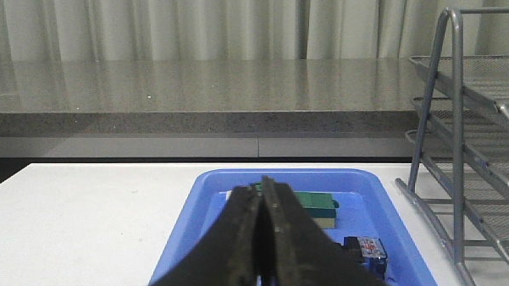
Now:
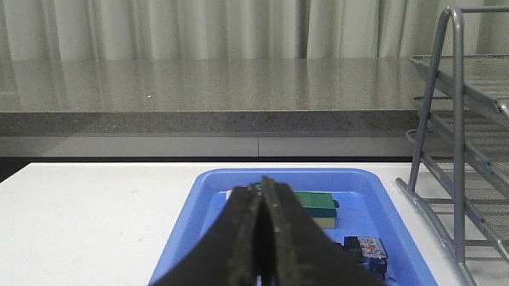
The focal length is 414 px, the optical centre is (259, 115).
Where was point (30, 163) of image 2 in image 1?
[31, 164]
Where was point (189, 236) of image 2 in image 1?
[189, 236]
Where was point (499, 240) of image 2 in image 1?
[498, 240]
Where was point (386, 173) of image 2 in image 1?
[386, 173]
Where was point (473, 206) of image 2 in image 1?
[472, 206]
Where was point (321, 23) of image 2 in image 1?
[321, 24]
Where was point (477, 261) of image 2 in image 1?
[476, 261]
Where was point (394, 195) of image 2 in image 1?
[393, 196]
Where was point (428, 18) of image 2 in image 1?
[427, 19]
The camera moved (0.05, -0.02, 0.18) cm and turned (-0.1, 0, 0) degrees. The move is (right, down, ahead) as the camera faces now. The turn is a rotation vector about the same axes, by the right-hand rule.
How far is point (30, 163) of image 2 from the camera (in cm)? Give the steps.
Match in image 1: (31, 164)
Lens distortion: small
Corrected for the turn = (31, 164) rotated by (0.1, 0, 0) degrees = (31, 163)
Parallax in x = 31 - 30 = 1 px, too small to triangulate
Depth ≈ 75.7 cm
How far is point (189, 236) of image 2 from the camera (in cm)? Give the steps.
Match in image 1: (189, 236)
Lens distortion: small
Corrected for the turn = (189, 236) rotated by (0.1, 0, 0) degrees = (189, 235)
Parallax in y = 235 - 236 = -1 px, too small to triangulate
Depth ≈ 48.6 cm
